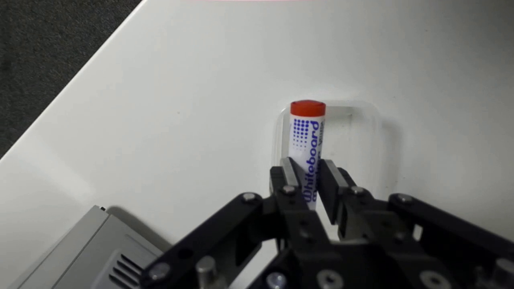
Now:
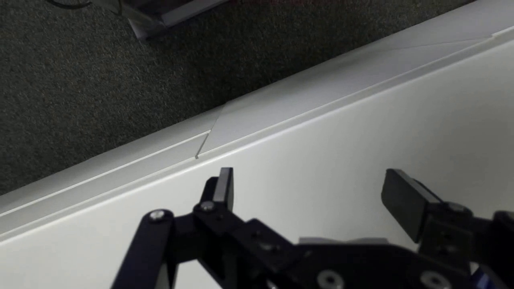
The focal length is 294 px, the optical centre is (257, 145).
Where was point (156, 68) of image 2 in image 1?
out of view
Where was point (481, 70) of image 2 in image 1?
out of view
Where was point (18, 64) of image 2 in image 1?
[40, 34]
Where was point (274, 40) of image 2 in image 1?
out of view
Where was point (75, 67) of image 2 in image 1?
[89, 17]
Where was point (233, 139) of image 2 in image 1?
out of view
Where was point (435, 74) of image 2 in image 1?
out of view
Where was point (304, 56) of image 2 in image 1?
out of view
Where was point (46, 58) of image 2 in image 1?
[61, 18]
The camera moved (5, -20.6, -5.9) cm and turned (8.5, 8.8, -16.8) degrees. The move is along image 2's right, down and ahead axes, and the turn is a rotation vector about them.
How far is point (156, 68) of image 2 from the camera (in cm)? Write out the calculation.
Same point in image 1: out of view, so can't triangulate
Depth by eye: about 115.5 cm
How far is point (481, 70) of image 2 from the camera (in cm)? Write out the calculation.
Same point in image 1: out of view, so can't triangulate
Depth by eye: about 33.6 cm
